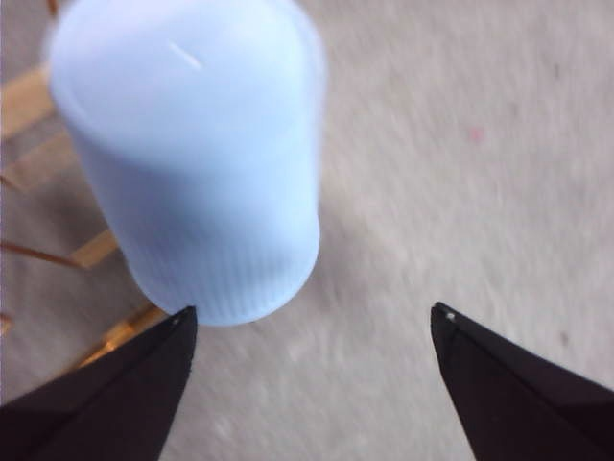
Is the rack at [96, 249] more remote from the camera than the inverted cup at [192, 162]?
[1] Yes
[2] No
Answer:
1
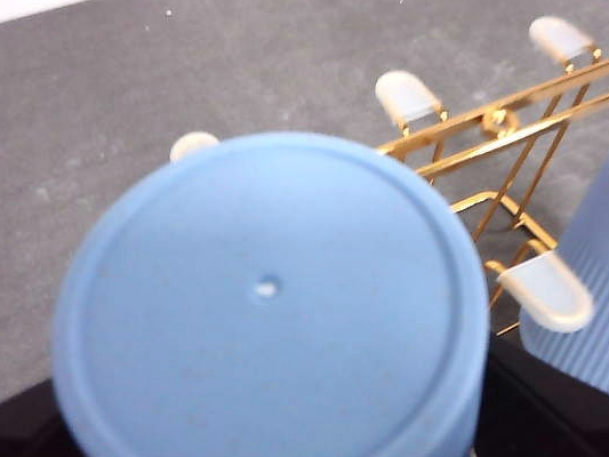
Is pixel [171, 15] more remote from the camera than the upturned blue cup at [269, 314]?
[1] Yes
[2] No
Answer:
1
